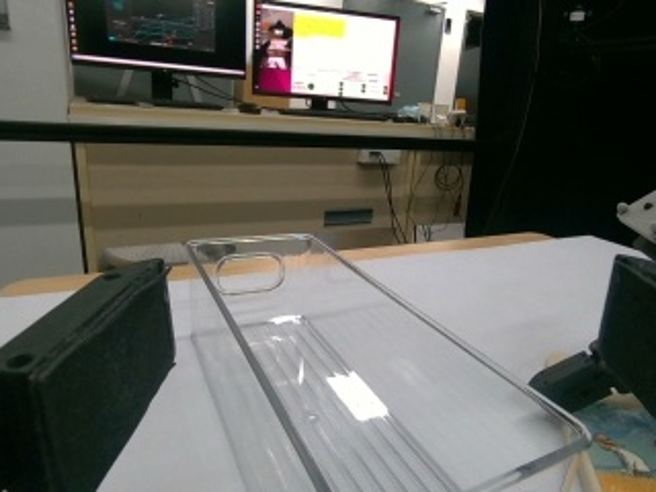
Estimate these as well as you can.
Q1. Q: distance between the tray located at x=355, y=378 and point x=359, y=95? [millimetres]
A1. approx. 1783 millimetres

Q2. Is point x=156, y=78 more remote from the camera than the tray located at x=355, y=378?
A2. yes

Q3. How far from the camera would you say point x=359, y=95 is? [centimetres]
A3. approx. 191.8 centimetres

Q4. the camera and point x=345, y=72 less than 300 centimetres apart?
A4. yes

